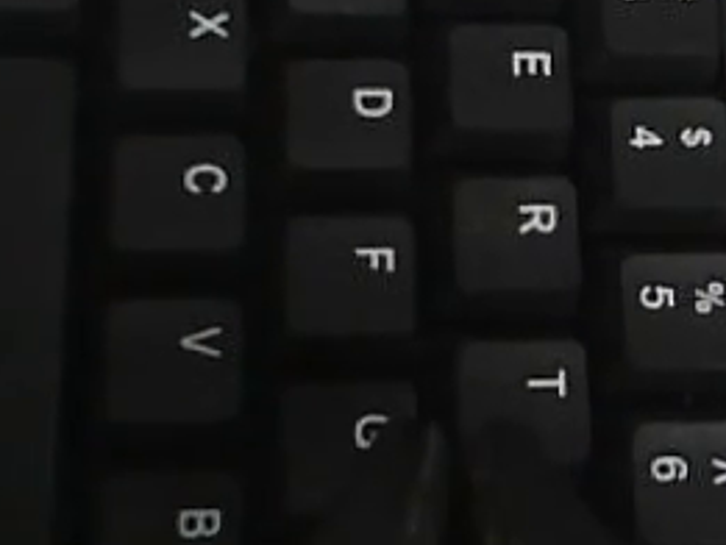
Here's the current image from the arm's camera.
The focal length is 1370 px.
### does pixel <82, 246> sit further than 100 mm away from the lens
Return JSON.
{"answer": true}

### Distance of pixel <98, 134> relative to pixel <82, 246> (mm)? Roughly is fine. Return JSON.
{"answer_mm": 13}

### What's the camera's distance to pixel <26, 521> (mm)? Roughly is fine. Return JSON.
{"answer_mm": 146}

